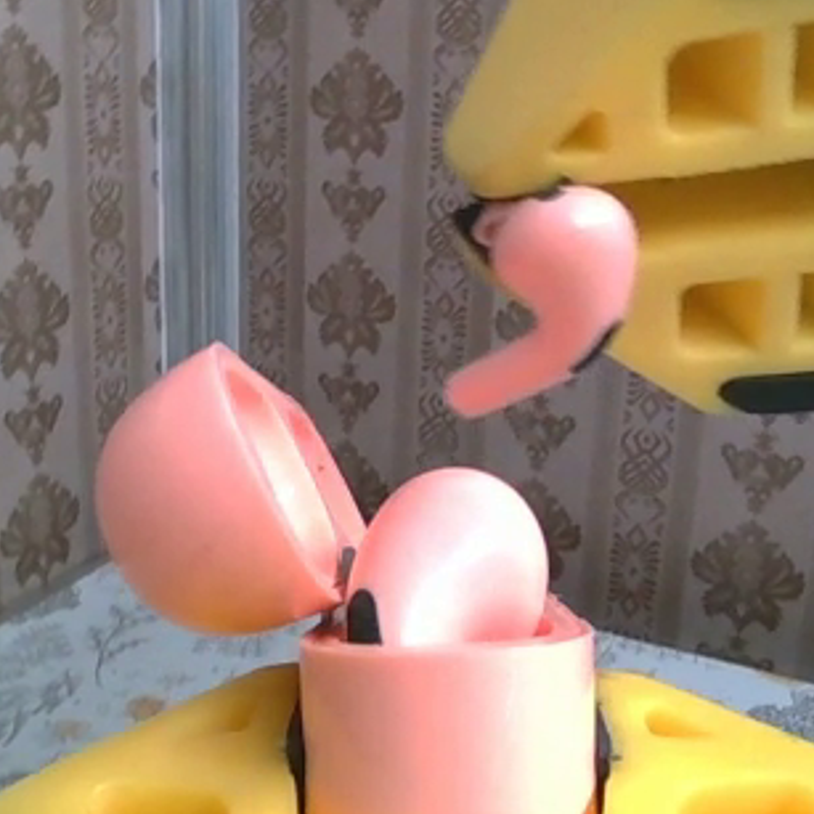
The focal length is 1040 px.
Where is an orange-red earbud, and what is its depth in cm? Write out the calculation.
Position in the image: (547, 274)
Opposite edges: (529, 396), (568, 187)
Size in pixels = √((568 − 529)² + (396 − 187)²) = 213 px
Real size ≈ 2.4 cm
Depth = focal length × real size / size in pixels = 1040 × 2.4 / 213 = 11.7 cm
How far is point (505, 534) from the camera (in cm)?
7.6
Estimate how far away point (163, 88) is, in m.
0.703
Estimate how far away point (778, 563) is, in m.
0.627
